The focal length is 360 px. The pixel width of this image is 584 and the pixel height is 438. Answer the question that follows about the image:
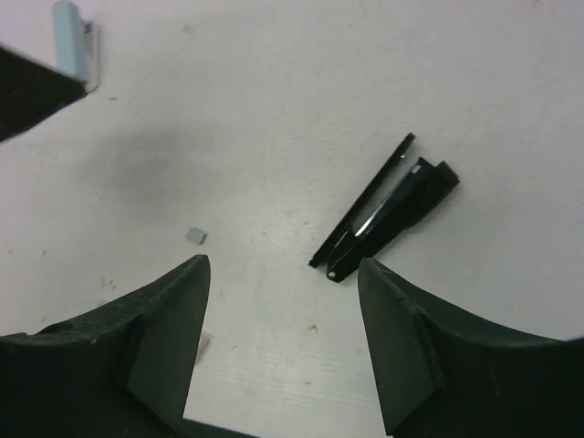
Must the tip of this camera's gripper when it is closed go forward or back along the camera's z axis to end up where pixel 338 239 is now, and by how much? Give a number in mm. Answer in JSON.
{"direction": "forward", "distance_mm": 173}

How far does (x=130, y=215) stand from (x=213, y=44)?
22.8 centimetres

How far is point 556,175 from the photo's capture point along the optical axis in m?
0.313

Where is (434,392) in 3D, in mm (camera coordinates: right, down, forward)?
(30, 36, 73)

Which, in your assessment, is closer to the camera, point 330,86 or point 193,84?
point 330,86

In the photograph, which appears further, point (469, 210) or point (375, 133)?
point (375, 133)

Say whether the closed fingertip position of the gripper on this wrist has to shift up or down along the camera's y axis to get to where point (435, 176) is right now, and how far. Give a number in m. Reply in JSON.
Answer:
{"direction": "up", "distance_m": 0.055}

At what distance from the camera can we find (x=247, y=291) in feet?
1.185

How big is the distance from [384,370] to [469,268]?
243 mm

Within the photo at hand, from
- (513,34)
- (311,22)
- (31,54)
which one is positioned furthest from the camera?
(31,54)

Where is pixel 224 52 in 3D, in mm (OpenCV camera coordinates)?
(-79, -197, 425)

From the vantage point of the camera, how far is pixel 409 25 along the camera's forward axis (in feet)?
1.228

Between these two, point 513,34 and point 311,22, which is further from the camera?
point 311,22

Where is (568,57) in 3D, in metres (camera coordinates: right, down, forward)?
(0.258, -0.149, 0.329)

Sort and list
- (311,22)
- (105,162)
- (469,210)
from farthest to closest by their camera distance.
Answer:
(105,162), (311,22), (469,210)

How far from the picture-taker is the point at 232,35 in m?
0.427

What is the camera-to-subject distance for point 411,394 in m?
0.086

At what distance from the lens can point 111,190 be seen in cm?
42.7

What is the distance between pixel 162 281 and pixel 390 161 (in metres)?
0.267

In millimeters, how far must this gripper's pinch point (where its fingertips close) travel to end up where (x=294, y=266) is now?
208

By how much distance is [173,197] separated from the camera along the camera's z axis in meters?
0.404

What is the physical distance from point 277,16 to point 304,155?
6.98 inches

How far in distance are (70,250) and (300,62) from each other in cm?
34.7

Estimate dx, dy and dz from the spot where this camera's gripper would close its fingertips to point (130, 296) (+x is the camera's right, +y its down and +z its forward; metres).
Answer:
(-0.041, 0.003, -0.052)

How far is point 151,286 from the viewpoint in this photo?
0.106 m

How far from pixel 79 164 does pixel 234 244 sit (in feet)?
0.779

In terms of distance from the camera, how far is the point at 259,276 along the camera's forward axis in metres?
0.361
